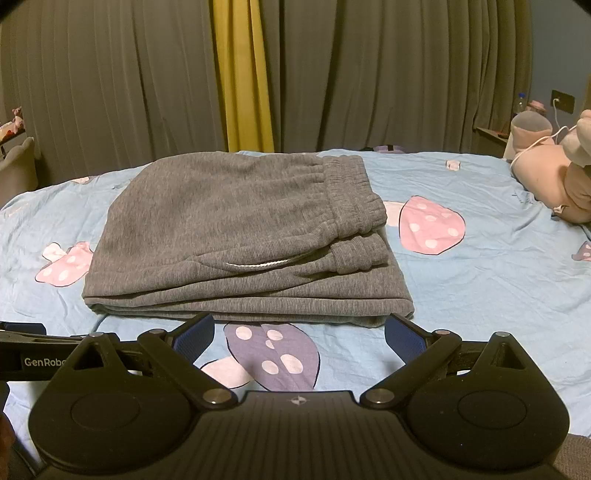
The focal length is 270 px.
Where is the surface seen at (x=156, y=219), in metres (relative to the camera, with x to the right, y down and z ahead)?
(-0.158, -0.032, 0.273)

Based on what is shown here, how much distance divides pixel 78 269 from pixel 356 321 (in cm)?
34.4

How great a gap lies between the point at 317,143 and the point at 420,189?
88.8 cm

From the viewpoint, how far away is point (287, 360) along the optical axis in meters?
0.191

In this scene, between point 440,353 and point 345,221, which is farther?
point 345,221

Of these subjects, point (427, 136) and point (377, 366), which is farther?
point (427, 136)

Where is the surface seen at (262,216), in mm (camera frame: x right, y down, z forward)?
(-36, -30, 257)

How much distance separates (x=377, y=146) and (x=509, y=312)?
1.174 m

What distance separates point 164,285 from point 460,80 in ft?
4.773

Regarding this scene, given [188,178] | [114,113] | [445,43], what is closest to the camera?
[188,178]

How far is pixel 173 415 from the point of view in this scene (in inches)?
1.81

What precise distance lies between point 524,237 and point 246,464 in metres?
0.445

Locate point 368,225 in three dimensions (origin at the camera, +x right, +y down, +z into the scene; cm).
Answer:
(5.9, -2.0, 23.1)

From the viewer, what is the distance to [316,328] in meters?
0.215

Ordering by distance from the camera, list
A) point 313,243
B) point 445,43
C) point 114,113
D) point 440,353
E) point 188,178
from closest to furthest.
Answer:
point 440,353 → point 313,243 → point 188,178 → point 445,43 → point 114,113

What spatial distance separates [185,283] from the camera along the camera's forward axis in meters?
0.209

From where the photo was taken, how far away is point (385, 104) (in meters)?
1.115

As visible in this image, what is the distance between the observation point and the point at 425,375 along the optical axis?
0.208 feet

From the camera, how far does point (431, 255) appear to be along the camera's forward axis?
0.971ft

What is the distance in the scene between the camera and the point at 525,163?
16.55 inches

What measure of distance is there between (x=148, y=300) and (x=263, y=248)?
11.1cm

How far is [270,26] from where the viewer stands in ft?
2.893

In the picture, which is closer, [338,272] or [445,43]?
[338,272]
